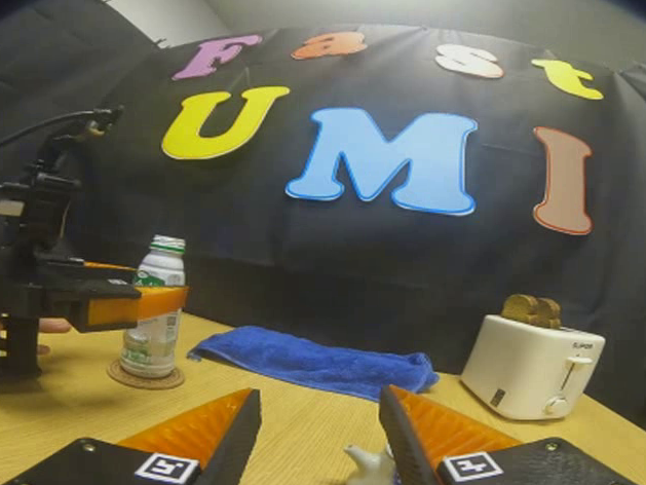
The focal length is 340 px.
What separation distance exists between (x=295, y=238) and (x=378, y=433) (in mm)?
454

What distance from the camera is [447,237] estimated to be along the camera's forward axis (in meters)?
0.566

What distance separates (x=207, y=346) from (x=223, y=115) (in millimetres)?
683

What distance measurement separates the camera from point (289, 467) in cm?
18.6

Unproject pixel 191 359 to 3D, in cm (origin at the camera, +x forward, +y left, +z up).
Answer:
(39.9, 18.3, -18.2)

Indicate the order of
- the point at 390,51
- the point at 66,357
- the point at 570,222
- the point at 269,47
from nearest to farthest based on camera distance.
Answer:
1. the point at 66,357
2. the point at 570,222
3. the point at 390,51
4. the point at 269,47

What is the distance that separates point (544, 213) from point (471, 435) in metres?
0.593

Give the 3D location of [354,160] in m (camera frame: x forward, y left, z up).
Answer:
(0.646, -0.066, 0.190)

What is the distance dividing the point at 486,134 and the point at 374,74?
0.330 meters

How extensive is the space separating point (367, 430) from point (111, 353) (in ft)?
1.097

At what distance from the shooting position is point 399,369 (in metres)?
0.427

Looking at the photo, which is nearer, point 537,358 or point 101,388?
point 101,388

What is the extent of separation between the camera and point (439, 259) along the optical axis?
0.565 metres

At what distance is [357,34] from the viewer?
81.6 centimetres

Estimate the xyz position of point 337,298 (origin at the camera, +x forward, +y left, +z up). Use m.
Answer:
(0.609, -0.028, -0.120)

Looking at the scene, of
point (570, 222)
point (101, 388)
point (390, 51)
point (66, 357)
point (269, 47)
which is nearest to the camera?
point (101, 388)

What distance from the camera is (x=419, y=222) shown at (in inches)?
23.00

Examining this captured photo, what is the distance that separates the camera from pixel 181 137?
795 millimetres

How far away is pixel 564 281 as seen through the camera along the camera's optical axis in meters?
0.495

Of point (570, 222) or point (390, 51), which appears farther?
point (390, 51)

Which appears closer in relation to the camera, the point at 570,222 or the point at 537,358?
the point at 537,358

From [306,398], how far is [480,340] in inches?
13.28

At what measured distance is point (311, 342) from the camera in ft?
1.876
